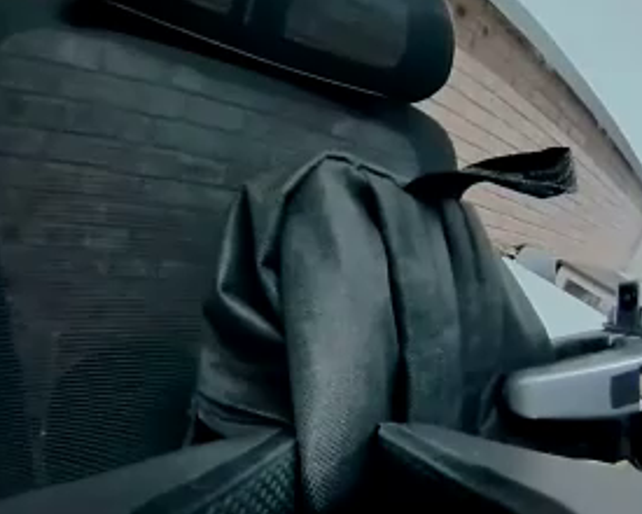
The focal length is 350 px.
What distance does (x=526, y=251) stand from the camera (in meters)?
1.366

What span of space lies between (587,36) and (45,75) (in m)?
1.363

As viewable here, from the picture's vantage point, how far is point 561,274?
1.637 m

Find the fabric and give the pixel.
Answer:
[344,342]

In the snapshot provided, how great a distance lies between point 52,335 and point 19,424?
9.3 cm

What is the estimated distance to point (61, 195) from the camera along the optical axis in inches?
9.21

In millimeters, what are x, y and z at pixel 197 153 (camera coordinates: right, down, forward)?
(-104, -87, 281)

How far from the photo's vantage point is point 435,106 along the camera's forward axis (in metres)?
0.876

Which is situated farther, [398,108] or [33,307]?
[398,108]

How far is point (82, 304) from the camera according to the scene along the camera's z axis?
26.1 cm

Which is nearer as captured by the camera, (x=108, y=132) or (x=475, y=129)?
(x=108, y=132)

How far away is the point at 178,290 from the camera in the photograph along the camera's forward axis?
0.994 ft

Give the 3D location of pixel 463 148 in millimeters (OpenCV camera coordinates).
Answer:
(428, -329, 991)

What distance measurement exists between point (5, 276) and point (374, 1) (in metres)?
0.398

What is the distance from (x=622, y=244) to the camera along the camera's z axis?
2.229m

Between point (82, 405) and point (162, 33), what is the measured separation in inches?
12.87

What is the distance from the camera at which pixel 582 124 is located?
48.69 inches

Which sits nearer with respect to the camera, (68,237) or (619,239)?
(68,237)
